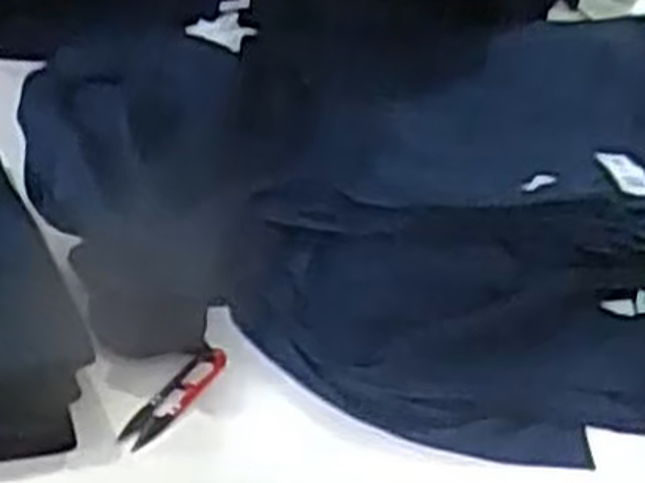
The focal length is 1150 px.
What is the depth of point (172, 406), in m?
0.839
